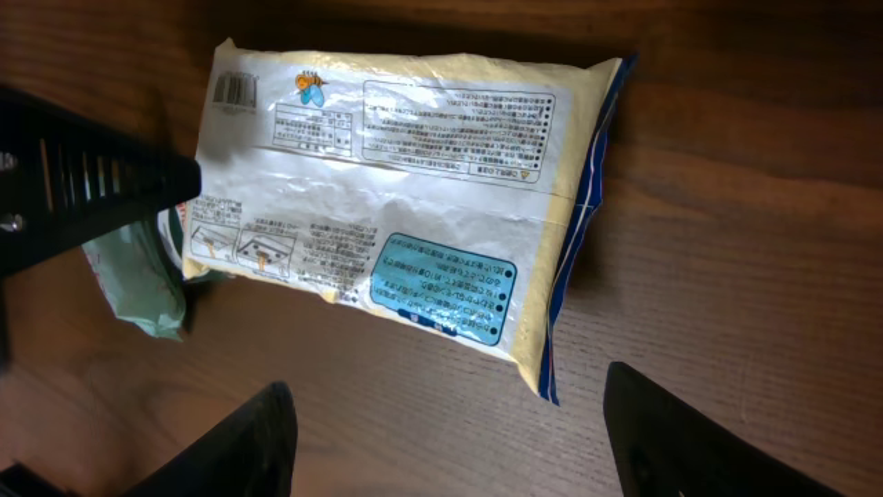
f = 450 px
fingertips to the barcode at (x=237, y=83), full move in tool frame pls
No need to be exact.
9 centimeters to the left, 5 centimeters up, 14 centimeters forward
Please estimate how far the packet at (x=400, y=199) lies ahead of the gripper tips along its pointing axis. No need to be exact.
11 centimeters
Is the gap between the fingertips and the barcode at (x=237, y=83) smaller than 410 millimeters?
yep
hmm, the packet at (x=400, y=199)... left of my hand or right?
left
